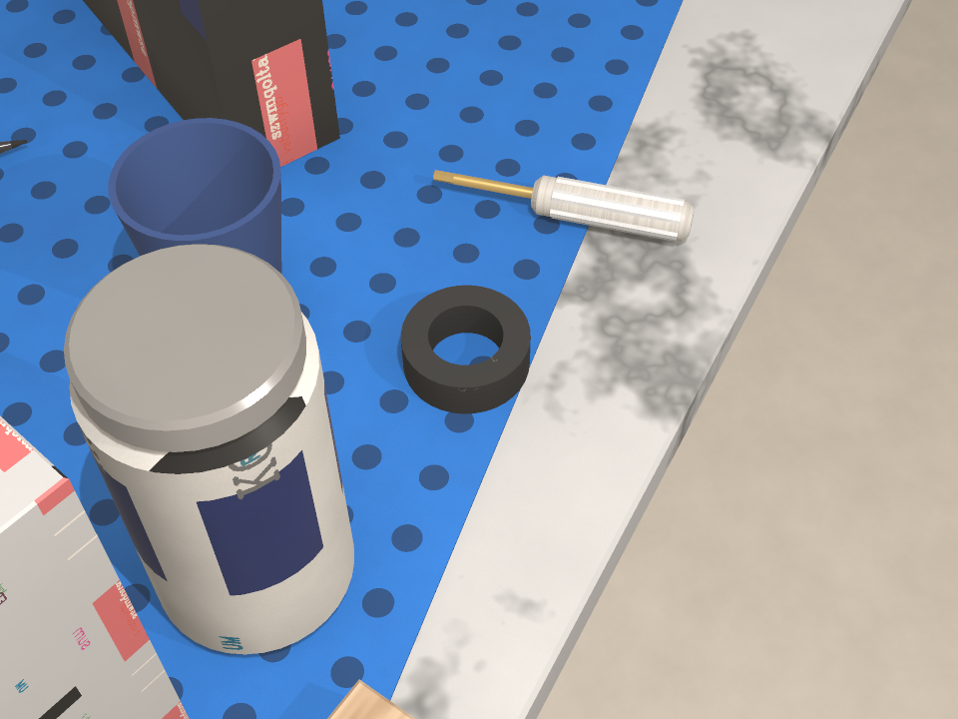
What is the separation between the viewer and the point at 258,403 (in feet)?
1.20

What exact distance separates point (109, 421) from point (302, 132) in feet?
0.95

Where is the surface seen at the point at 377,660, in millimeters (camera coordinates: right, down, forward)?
(-38, 111, 476)

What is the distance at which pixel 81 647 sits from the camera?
35.2 cm

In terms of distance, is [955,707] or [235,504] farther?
[955,707]

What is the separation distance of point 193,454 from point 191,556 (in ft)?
0.18

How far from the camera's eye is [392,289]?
584 mm

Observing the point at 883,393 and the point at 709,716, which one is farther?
the point at 883,393

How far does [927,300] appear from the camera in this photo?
55.38 inches

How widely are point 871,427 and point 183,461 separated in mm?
1054

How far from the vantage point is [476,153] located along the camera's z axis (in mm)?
636

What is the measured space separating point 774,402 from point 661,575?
238 mm

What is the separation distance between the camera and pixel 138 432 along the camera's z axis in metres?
0.36

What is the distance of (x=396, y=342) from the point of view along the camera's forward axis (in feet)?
1.86

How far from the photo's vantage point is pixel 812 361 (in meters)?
1.36

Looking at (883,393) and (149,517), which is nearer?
(149,517)

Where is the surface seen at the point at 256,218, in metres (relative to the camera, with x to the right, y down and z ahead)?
(-0.087, -0.055, 0.503)
